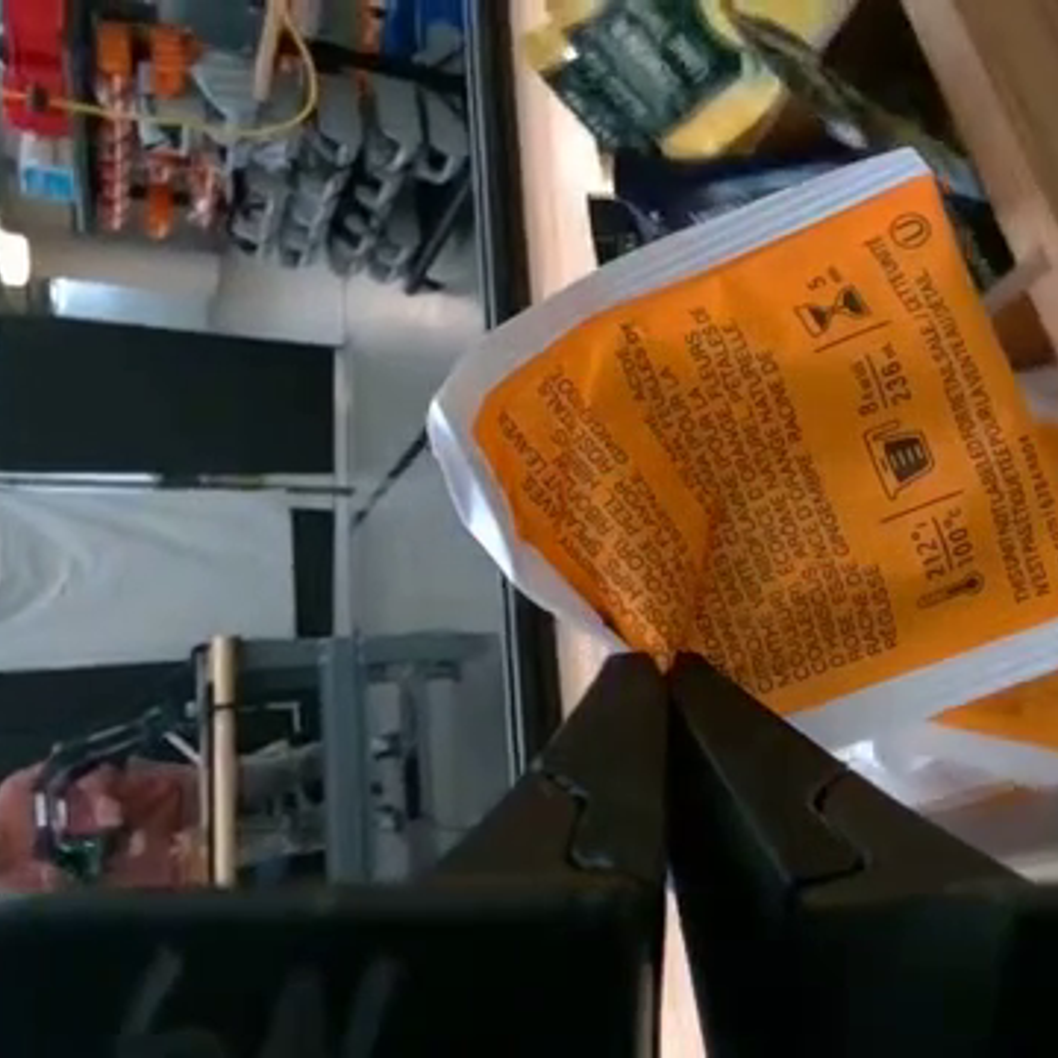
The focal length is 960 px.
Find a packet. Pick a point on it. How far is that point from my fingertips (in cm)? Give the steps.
Where the fingertips would meet: pixel (663, 704), depth ≈ 11.0 cm
Packet: pixel (733, 442), depth ≈ 11.1 cm
Ahead = object depth - fingertip depth = 11.1 - 11.0 = 0.1 cm
Right of the fingertips ≈ 0.8 cm
Down from the fingertips ≈ -3.0 cm
Straight-line distance = sqrt(ahead^2 + right^2 + down^2) = sqrt(0.1^2 + 0.8^2 + (-3.0)^2) = 3.1 cm
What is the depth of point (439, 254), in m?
3.410
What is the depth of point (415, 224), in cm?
324.7
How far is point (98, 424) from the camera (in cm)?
436.2
